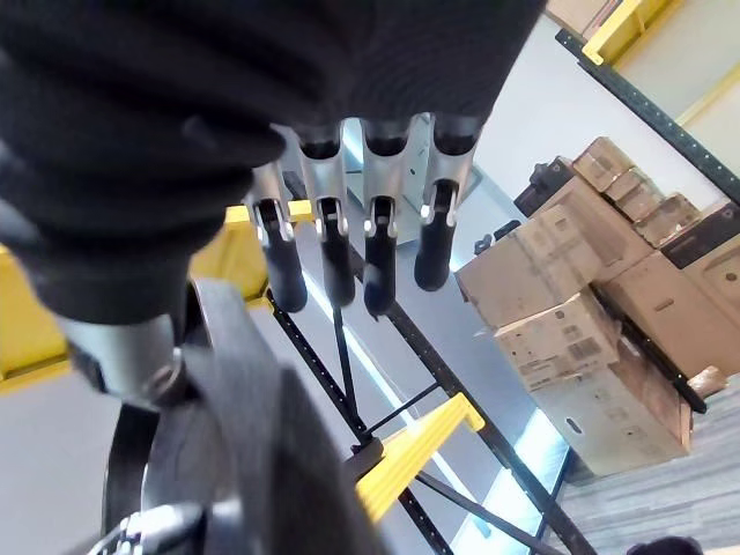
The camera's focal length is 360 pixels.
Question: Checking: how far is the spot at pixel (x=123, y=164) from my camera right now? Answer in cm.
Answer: About 7.8 centimetres

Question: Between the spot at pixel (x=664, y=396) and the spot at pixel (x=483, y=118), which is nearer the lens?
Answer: The spot at pixel (x=483, y=118)

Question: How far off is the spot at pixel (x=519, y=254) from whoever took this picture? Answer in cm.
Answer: About 127.1 centimetres

